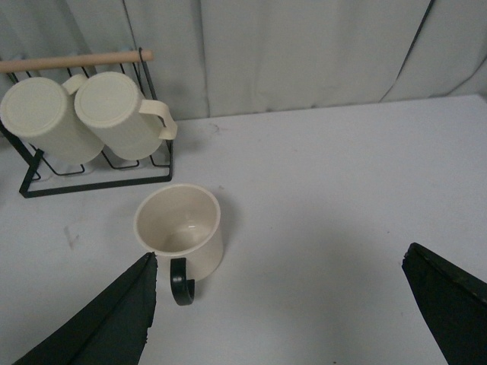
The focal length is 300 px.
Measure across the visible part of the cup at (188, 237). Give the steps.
True size ≈ 11.4 cm
Edge pixels: (159, 190), (210, 273)
Size in the image = √((210 - 159)² + (273 - 190)²) = 97 px
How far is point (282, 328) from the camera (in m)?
0.330
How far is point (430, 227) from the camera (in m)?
0.404
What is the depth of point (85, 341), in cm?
6.3
